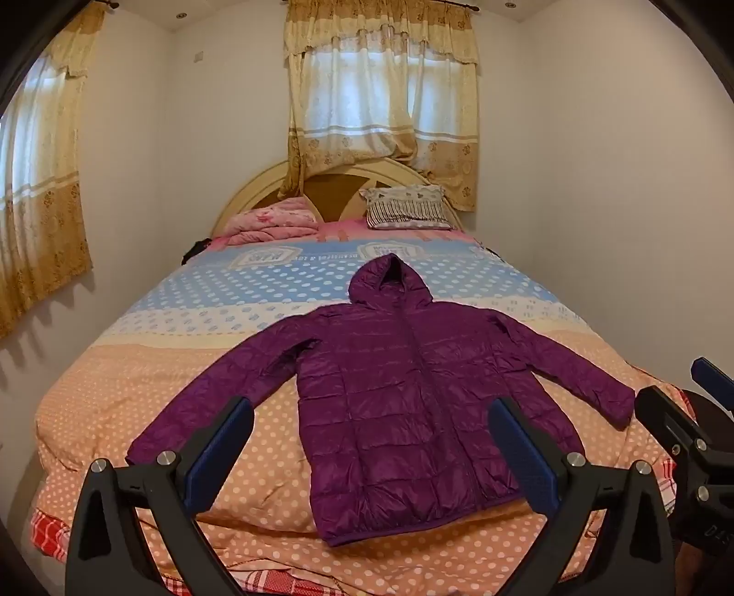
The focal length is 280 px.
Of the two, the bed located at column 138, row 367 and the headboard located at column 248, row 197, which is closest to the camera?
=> The bed
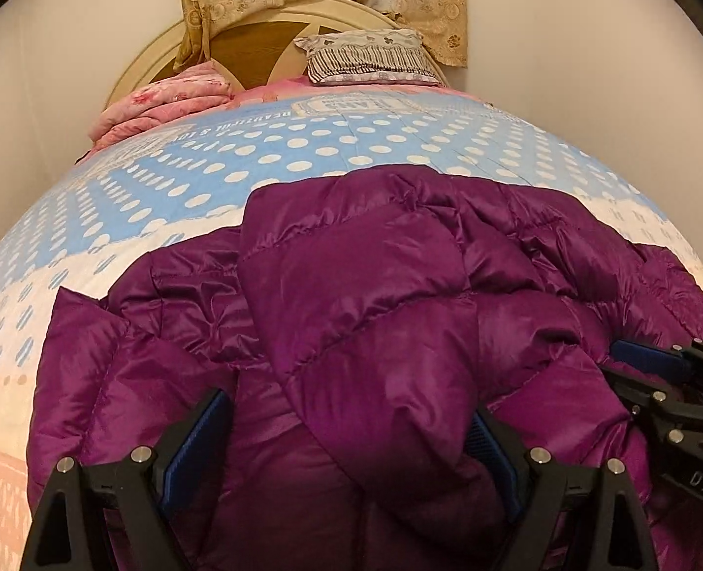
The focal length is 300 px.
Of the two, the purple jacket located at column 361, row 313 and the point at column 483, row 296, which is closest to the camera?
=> The purple jacket located at column 361, row 313
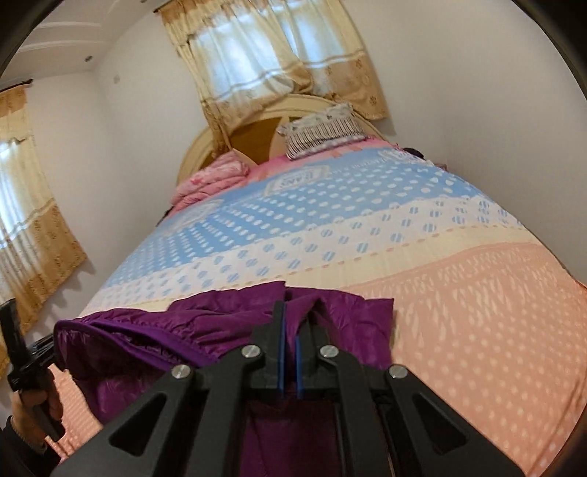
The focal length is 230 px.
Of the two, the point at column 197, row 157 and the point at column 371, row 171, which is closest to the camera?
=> The point at column 371, row 171
